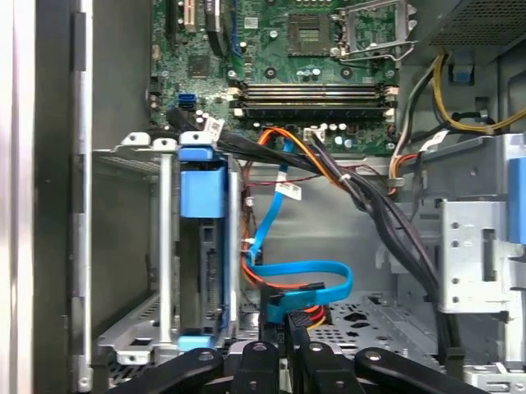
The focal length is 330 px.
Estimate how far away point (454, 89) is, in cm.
33.1
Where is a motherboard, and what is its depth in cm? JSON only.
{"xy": [255, 65], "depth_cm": 32.5}
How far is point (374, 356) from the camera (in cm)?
11.3
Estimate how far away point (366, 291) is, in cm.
33.9
